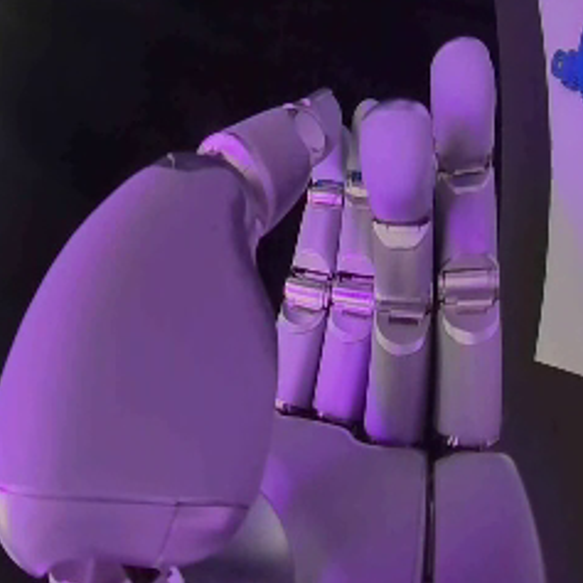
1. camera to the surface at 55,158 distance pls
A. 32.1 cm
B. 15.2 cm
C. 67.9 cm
C
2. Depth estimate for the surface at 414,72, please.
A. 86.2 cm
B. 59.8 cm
B
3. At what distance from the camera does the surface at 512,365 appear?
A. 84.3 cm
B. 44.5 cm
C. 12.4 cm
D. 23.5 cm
D
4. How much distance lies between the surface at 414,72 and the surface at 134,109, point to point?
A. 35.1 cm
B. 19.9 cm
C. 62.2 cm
C
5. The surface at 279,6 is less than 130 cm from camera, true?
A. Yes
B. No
A
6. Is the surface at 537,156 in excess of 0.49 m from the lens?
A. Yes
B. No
B
